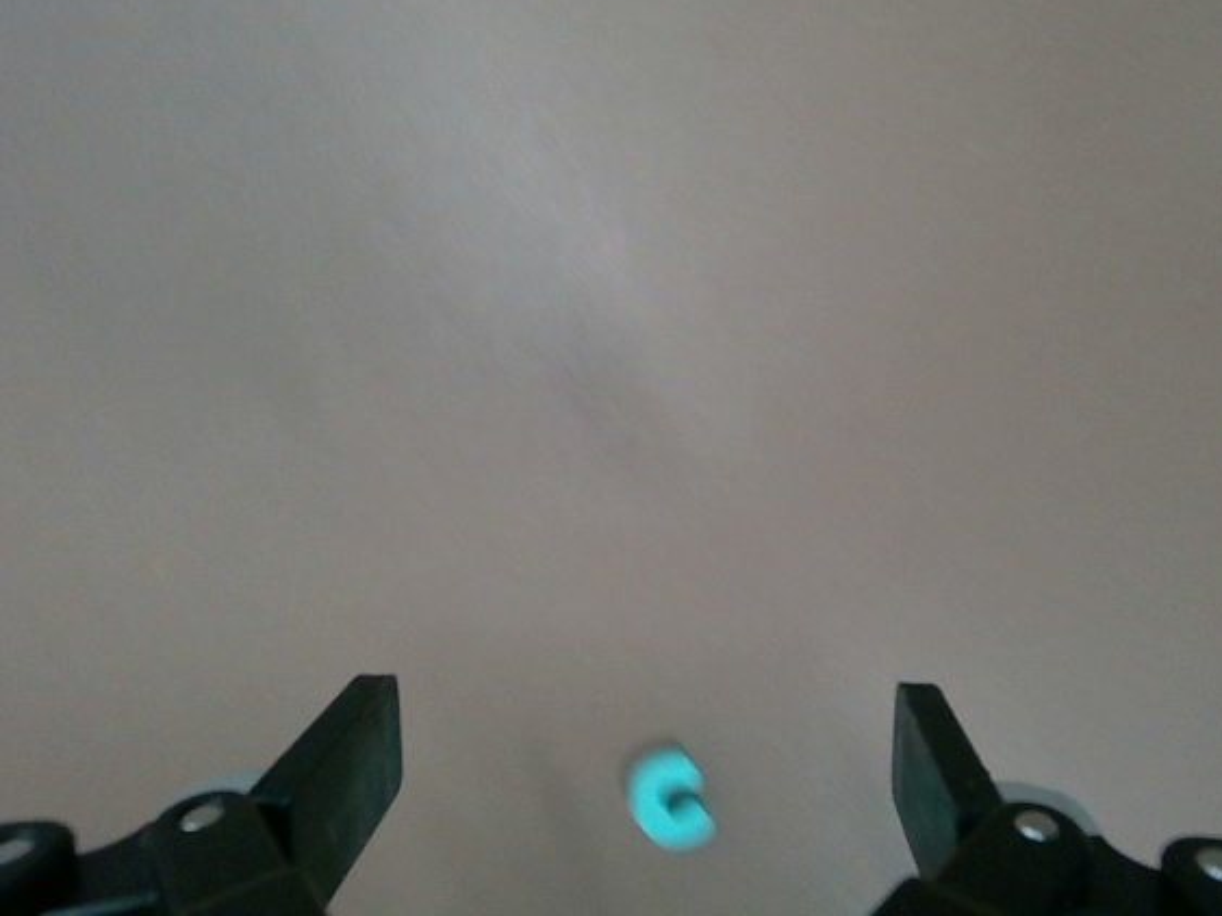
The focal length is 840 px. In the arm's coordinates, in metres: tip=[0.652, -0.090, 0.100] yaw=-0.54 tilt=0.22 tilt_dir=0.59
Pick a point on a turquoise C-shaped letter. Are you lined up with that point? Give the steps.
Turquoise C-shaped letter: pixel (667, 791)
Where the gripper would land: (639, 636)
Offset right in the picture ≈ 0.008 m
Offset up in the picture ≈ -0.046 m
Picture right, in the arm's axes = (cos(yaw), sin(yaw)) = (cos(-0.54), sin(-0.54)) = (0.858, -0.514)
Picture up, in the arm's axes = (-sin(yaw), cos(yaw)) = (0.514, 0.858)
Move = offset right × picture right + offset up × picture up = 0.008 × (0.858, -0.514) + (-0.046) × (0.514, 0.858) = (-0.017, -0.044) m
Goal = tip + move = (0.652, -0.090) + (-0.017, -0.044) = (0.635, -0.134) m
Distance to move = √((-0.017)² + (-0.044)²) = 0.047 m
Lined up (within 0.02 m)? 0.047 ≥ 0.02, so no
